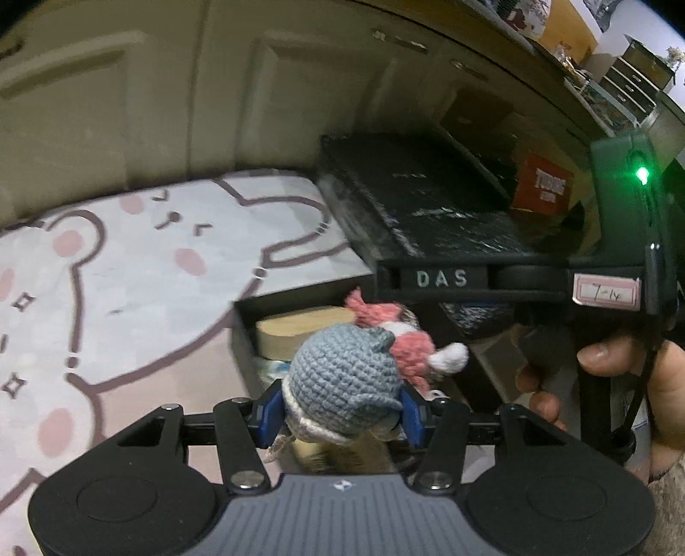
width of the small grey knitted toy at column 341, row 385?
46 mm
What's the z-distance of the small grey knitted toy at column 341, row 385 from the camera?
111 mm
